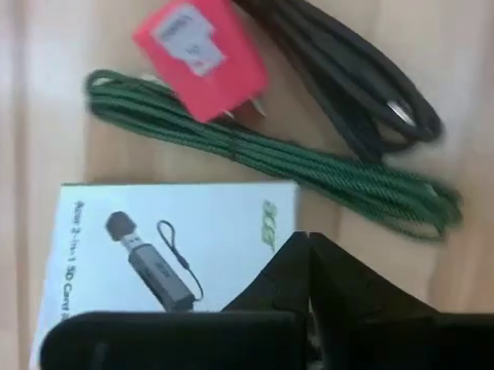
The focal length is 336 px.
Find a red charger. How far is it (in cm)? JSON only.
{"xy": [203, 56], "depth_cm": 11.5}
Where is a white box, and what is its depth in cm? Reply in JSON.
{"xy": [170, 260], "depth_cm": 14.5}
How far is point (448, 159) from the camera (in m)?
0.14
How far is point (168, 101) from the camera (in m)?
0.15
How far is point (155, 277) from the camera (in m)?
0.14
